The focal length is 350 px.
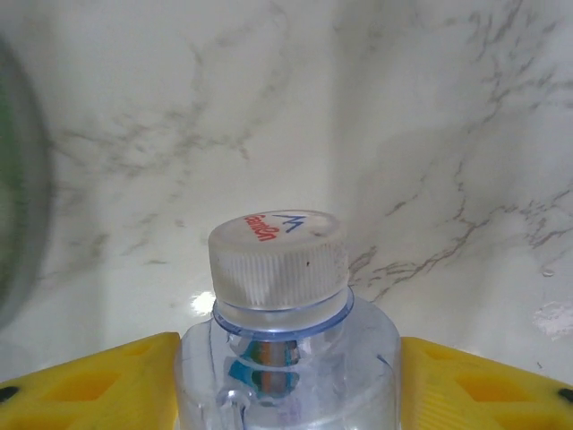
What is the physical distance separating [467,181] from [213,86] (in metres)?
0.11

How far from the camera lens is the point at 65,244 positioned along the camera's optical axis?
0.609 feet

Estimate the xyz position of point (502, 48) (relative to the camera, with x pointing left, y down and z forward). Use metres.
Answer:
(-0.078, -0.061, 0.125)

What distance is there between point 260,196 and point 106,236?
3.39 inches

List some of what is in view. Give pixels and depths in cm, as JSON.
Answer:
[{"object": "cap", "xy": [279, 260], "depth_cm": 7.6}]

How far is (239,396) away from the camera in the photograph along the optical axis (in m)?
0.08

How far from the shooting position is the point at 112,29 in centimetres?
16.7

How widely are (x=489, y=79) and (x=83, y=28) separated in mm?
183

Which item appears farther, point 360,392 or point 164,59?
point 164,59

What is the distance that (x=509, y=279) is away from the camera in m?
0.13

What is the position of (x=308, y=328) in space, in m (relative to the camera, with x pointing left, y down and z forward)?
(-0.005, 0.025, 0.080)

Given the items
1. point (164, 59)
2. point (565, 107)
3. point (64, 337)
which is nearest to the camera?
point (565, 107)

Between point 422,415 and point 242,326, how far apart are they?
0.04 meters

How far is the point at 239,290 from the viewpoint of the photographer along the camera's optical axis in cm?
7.9

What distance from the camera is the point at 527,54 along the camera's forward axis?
4.84 inches

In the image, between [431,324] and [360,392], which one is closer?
[360,392]

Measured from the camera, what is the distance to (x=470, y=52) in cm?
12.8

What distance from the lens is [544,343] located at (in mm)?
130
